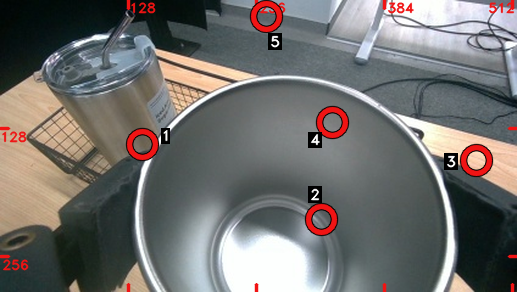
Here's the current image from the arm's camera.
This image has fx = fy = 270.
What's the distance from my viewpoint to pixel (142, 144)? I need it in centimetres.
25.0
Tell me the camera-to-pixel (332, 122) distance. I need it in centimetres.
8.9
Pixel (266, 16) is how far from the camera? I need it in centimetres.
173.7
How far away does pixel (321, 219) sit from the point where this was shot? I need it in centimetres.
10.7
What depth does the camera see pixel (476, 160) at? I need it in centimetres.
34.2
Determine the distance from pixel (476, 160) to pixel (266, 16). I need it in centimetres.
166.0
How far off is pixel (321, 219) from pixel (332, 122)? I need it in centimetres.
4.2
